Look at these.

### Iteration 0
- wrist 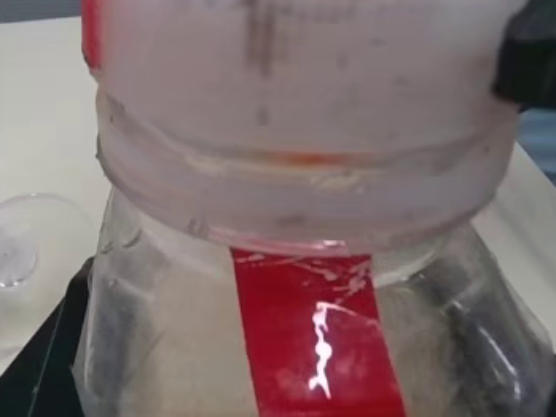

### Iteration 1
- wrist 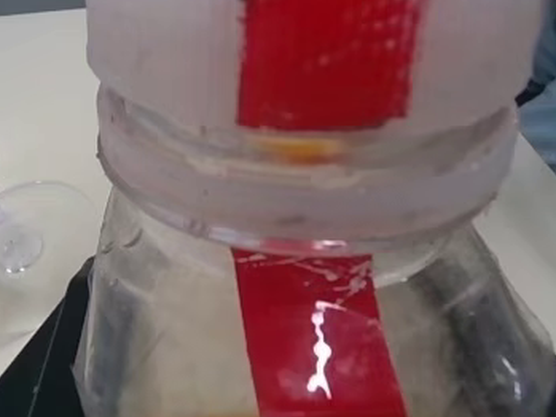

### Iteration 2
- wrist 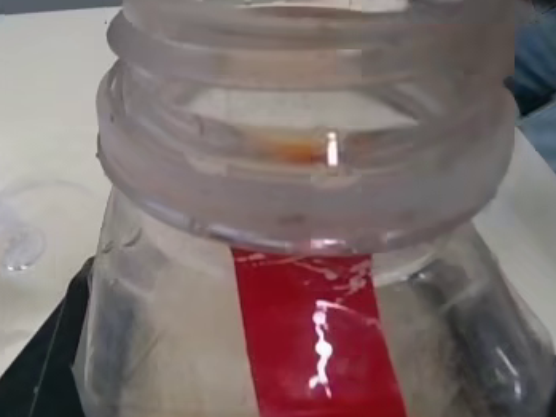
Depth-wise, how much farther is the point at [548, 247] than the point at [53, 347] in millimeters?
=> approximately 231 mm
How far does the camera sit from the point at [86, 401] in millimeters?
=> approximately 63 mm
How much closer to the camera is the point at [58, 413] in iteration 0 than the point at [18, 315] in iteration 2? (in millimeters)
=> 190 mm
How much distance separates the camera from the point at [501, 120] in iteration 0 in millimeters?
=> approximately 58 mm
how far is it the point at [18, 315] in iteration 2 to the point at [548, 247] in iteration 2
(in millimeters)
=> approximately 235 mm
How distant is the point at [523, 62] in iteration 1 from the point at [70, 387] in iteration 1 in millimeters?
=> approximately 56 mm
